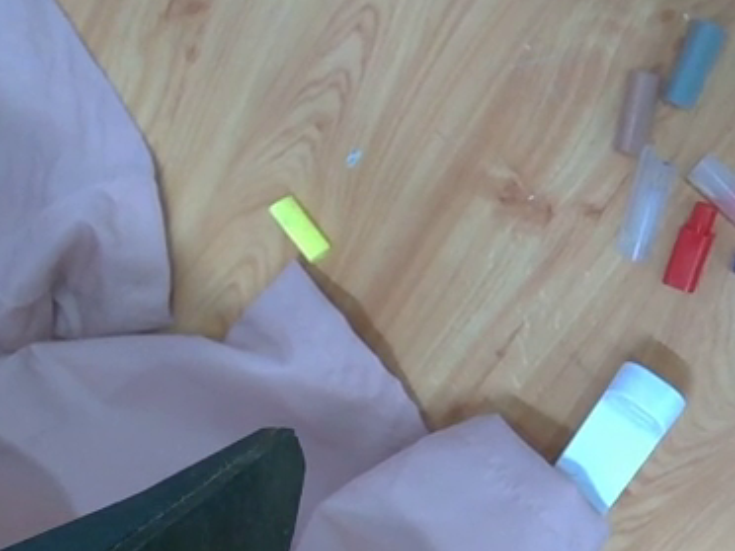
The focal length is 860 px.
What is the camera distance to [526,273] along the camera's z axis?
1.173ft

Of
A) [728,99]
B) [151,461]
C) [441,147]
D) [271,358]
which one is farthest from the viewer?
[151,461]

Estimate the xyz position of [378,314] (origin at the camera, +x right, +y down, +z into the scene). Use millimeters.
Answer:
(6, 18, 400)

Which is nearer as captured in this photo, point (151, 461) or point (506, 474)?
point (506, 474)

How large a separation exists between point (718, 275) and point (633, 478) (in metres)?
0.097

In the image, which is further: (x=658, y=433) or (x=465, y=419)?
(x=465, y=419)

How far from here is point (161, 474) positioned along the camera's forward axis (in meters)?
0.433

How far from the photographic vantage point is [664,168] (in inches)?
12.44

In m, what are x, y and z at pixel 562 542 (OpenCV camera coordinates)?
(0.077, 0.106, 0.325)

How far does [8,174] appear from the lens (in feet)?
1.592

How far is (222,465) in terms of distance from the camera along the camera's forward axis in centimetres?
12.8

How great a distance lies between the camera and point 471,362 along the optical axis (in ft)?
1.245

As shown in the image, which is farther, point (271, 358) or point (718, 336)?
point (271, 358)

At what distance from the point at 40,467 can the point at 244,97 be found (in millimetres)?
197

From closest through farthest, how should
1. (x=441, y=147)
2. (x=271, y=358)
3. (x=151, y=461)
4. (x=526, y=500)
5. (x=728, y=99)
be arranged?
1. (x=728, y=99)
2. (x=526, y=500)
3. (x=441, y=147)
4. (x=271, y=358)
5. (x=151, y=461)

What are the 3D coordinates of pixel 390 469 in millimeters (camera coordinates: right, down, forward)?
(10, 81, 357)

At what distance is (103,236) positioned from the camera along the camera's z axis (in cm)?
43.5

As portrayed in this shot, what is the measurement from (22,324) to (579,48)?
0.981ft

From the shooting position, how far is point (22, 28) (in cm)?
46.7

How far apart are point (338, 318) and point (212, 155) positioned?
0.338 ft

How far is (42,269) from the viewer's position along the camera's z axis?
43.9cm

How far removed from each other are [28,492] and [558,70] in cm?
30.0

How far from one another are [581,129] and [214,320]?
0.213m
